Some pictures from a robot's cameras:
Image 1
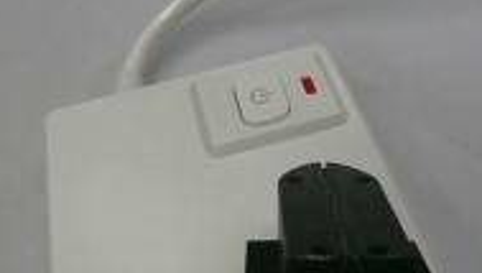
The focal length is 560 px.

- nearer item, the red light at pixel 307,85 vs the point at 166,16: The red light at pixel 307,85
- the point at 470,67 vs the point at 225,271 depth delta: 6.1 cm
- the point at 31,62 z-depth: 21.2 cm
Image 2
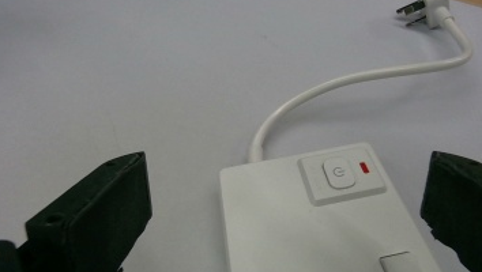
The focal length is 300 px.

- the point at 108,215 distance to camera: 7.4 cm
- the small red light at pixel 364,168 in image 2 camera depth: 14.6 cm
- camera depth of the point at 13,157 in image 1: 18.4 cm
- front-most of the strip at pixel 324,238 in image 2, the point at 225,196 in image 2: The strip at pixel 324,238 in image 2
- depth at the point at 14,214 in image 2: 18.5 cm
